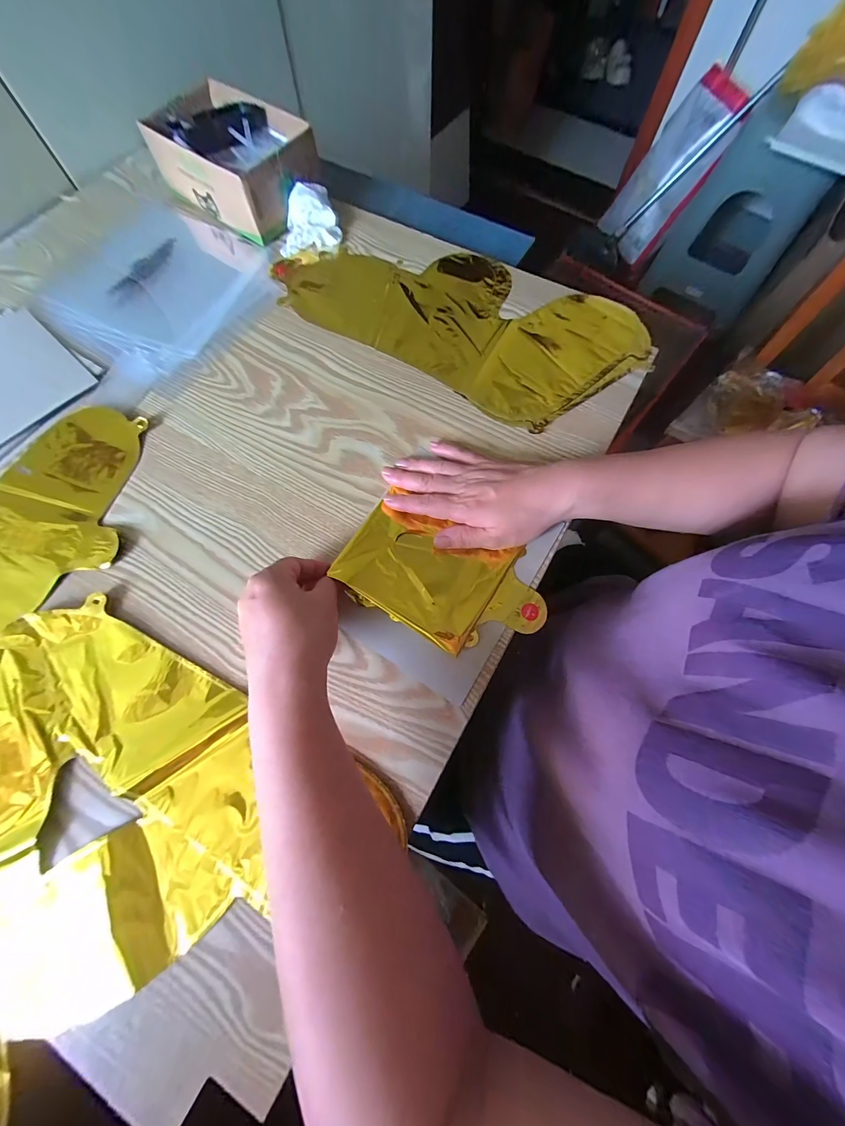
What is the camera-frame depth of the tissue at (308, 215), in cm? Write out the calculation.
Edges: (301, 182), (301, 258)
Real span across the view ≈ 9.5 cm
Span in the image = 258 - 182 = 76 px
Focal length ≈ 370 px
Distance = focal length * real span / span in the image = 370 * 9.5 / 76 = 46.2 cm
